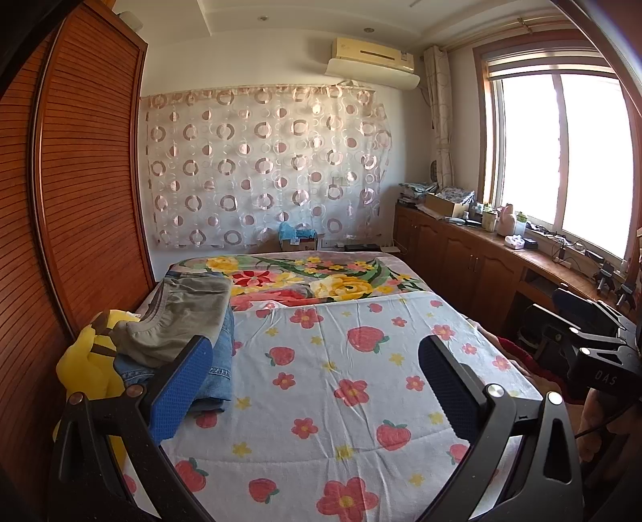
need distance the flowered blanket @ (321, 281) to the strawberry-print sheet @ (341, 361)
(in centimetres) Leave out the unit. 83
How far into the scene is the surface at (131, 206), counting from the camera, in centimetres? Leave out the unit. 93
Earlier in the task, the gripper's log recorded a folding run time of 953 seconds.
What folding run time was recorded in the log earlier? 953 seconds
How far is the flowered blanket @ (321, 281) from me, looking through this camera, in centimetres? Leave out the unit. 122
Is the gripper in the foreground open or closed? Open
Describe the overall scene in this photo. This is a bedroom with a bed covered in fruit and flower prints, with folded clothes and a yellow plush-like item at its left side. Wooden slatted doors stand on the left, and a long wooden cabinet with assorted items on top runs beneath a bright window on the right. Black gripper jaws with blue pads are in the foreground, and a patterned curtain hangs on the back wall.
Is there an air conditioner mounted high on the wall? Yes, there is.
